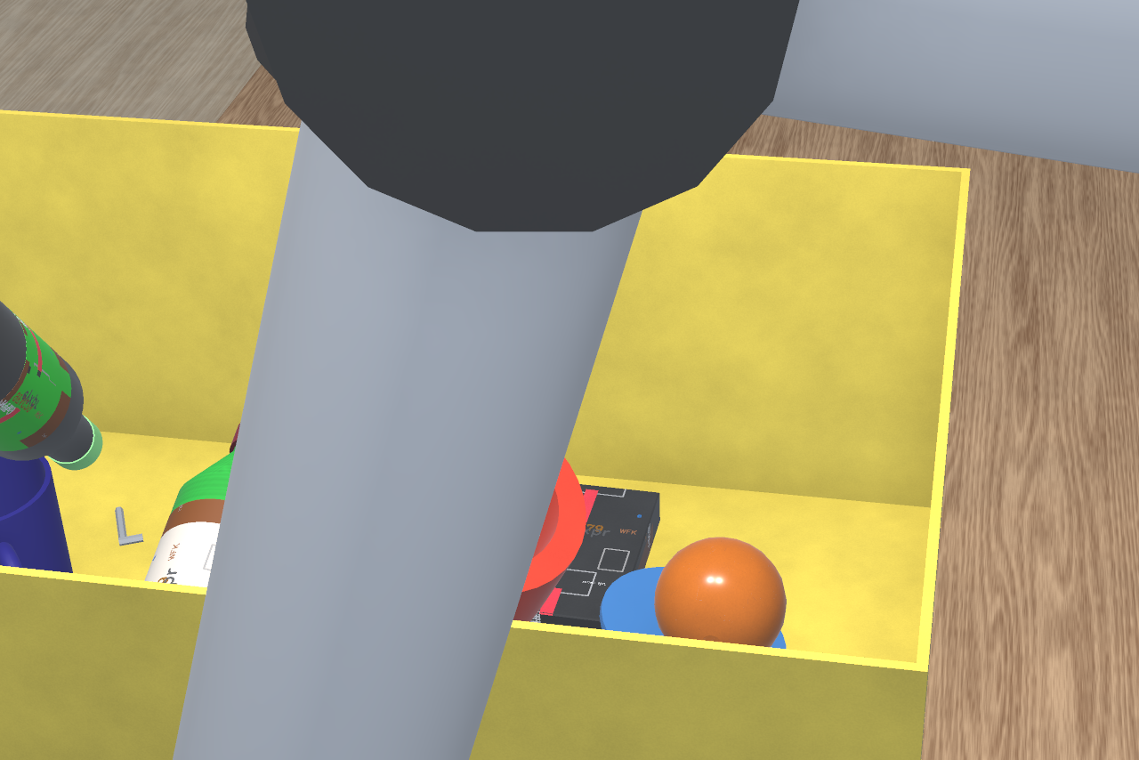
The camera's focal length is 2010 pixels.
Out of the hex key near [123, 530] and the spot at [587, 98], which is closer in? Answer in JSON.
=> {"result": "spot at [587, 98]"}
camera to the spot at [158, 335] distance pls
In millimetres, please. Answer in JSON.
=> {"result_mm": 1210}
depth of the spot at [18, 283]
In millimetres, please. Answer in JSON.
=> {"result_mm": 1210}
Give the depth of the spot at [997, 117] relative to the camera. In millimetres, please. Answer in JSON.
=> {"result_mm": 425}
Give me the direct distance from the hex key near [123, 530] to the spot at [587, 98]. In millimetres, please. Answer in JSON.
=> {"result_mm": 815}
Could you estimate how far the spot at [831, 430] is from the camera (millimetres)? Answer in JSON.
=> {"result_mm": 1149}
